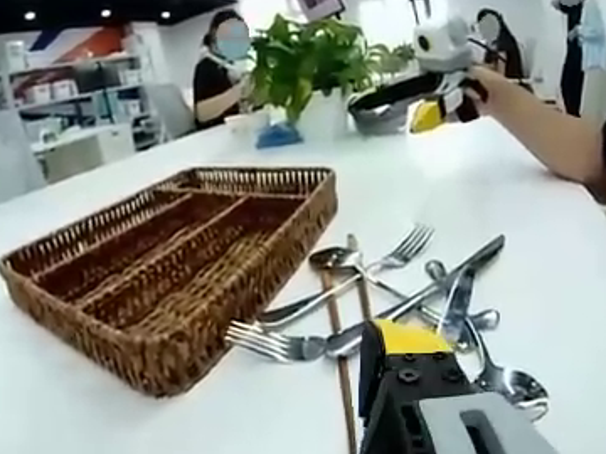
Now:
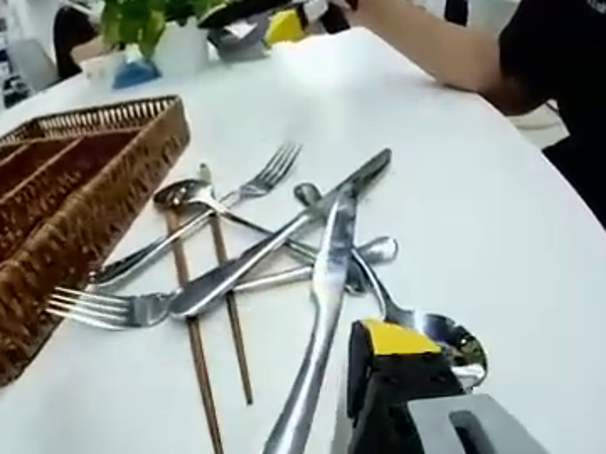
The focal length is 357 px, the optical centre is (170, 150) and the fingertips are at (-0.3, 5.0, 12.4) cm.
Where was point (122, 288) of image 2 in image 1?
[285, 329]
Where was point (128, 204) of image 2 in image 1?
[290, 261]
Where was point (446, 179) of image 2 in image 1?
[545, 265]
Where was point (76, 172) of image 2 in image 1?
[240, 226]
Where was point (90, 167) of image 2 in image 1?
[250, 223]
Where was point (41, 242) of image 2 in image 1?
[231, 285]
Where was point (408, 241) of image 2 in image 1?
[508, 313]
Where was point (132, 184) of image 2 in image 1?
[293, 244]
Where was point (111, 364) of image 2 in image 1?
[273, 386]
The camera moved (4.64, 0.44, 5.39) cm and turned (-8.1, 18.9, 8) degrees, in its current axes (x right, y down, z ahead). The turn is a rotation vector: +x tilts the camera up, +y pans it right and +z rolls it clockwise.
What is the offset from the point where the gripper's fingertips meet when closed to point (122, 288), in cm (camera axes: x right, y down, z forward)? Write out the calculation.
Match in image 1: (285, 329)
Lens distortion: too large to triangulate
Depth by eye ~ 20.6 cm
Right of the camera ~ -3.0 cm
Down from the camera ~ 8.5 cm
From the fingertips = (right, down, depth) - fingertips = (-3.0, 8.5, 20.6) - (-0.3, 5.0, 12.4) = (-2.7, 3.5, 8.2) cm
Between the fingers? no
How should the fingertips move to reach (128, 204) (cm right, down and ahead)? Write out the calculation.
Match in image 1: (290, 261)
Lens distortion: too large to triangulate
Depth by eye ~ 27.6 cm
Right of the camera = (x - centre x) * depth / focal length = (128 - 170) * 27.6 / 357 = -3.2 cm
Down from the camera = (y - centre y) * depth / focal length = (204 - 150) * 27.6 / 357 = 4.2 cm
From the fingertips = (right, down, depth) - fingertips = (-3.2, 4.2, 27.6) - (-0.3, 5.0, 12.4) = (-2.9, -0.8, 15.2) cm
Between the fingers? no
